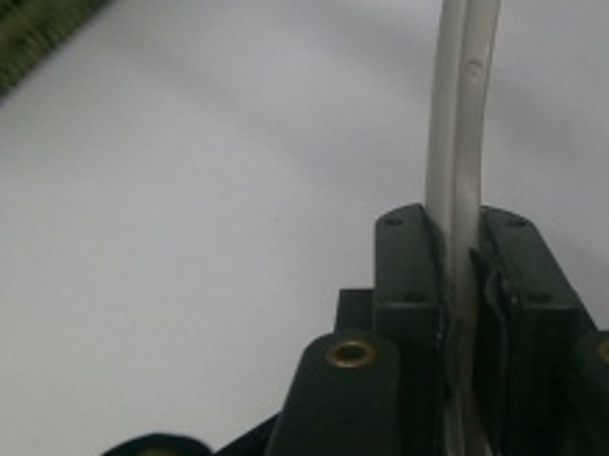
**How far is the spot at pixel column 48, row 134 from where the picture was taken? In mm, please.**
218 mm

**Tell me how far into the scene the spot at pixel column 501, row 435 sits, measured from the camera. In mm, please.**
76 mm

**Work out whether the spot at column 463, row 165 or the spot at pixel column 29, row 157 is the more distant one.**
the spot at pixel column 29, row 157

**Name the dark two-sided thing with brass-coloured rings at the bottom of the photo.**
A robot gripper

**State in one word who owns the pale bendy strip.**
Unknown

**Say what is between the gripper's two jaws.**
A translucent, pale strip or tube

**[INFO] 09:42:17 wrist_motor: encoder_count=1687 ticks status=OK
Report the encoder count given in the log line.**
The encoder count is 1687 ticks.

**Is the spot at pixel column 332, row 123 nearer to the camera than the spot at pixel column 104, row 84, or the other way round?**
the spot at pixel column 332, row 123

